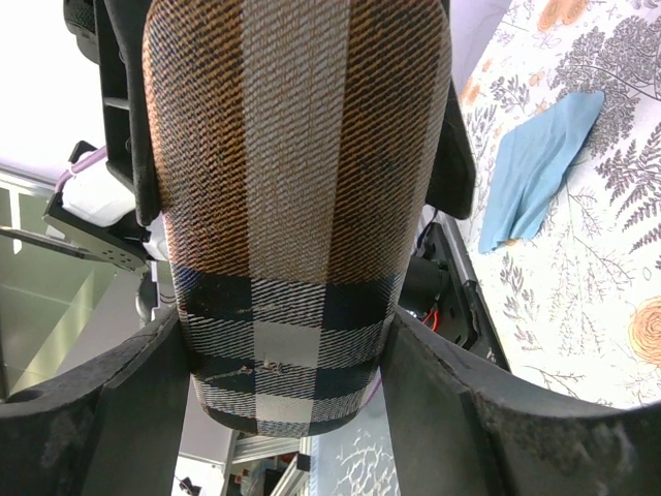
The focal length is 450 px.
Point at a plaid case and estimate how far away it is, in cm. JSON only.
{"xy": [295, 87], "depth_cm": 8.1}
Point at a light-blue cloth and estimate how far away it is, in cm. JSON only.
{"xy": [538, 149], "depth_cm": 40.8}
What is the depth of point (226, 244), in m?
0.101
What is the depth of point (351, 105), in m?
0.083
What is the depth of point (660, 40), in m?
0.309
